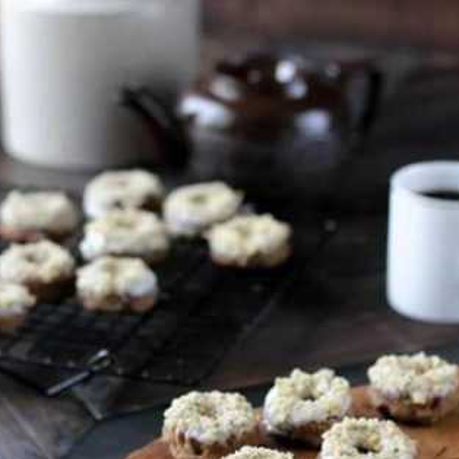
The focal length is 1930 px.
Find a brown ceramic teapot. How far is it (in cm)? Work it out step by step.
Location: (263, 122)
Edge pixels: (152, 130), (374, 110)
Size in pixels = sqrt((374 - 152)^2 + (130 - 110)^2) = 223 px
Physical size: about 18.2 cm
Distance = focal length * physical size / size in pixels = 1930 * 18.2 / 223 = 157.5 cm
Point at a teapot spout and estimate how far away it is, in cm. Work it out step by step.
Location: (158, 123)
Edge pixels: (130, 86), (186, 162)
Size in pixels = sqrt((186 - 130)^2 + (162 - 86)^2) = 94 px
Physical size: about 7.9 cm
Distance = focal length * physical size / size in pixels = 1930 * 7.9 / 94 = 162.2 cm
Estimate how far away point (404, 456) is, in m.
1.140
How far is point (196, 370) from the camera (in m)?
1.300
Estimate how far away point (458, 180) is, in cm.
140.9
